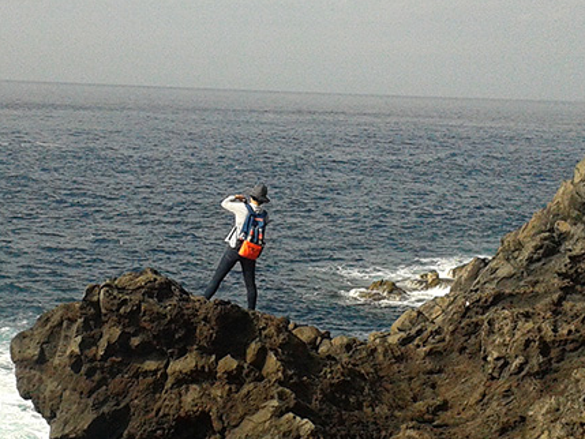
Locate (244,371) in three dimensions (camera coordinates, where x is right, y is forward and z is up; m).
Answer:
(-0.65, 11.48, -2.04)

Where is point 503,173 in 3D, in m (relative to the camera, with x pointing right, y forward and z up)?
(19.36, 81.60, 4.17)

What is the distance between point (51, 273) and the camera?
34.7 meters

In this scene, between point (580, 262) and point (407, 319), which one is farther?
point (407, 319)

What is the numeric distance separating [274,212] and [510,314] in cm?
3985

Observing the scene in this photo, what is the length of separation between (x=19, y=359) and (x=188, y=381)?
3084mm

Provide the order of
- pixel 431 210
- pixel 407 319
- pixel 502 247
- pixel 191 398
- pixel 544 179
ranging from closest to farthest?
pixel 191 398 → pixel 502 247 → pixel 407 319 → pixel 431 210 → pixel 544 179

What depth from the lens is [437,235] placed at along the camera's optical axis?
159 feet

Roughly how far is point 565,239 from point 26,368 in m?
9.80

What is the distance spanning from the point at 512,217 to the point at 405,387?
146 feet

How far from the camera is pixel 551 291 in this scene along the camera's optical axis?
1336 centimetres

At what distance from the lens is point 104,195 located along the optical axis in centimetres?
5574

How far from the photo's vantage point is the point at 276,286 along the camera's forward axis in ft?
112

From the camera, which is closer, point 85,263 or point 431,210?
point 85,263

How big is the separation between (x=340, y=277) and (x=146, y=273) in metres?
24.6

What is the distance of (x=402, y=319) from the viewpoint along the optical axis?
23.3m

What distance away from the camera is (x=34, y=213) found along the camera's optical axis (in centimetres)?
4805

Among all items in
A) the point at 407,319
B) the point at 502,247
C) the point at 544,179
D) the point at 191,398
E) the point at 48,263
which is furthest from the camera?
the point at 544,179

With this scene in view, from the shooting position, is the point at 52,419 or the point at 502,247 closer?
the point at 52,419

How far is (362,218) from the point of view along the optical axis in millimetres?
52102

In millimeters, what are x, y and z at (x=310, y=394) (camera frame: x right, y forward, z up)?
(227, 11446, -2334)

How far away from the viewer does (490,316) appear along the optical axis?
12911 mm

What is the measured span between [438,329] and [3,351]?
54.1 feet
